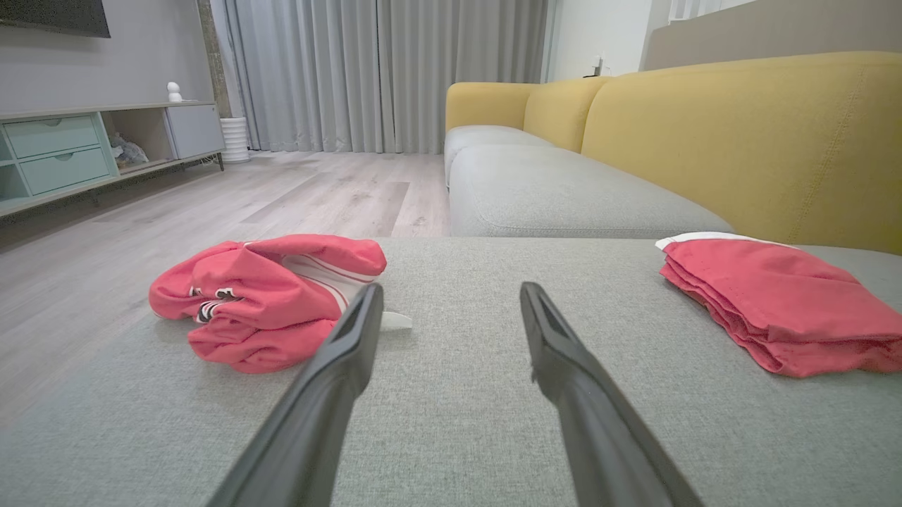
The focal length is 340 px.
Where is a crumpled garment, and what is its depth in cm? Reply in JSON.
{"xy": [268, 299], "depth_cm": 21.4}
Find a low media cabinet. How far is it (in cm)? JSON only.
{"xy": [71, 148], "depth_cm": 147.8}
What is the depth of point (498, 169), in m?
1.028
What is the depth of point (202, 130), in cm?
235.8
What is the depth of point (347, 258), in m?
0.277
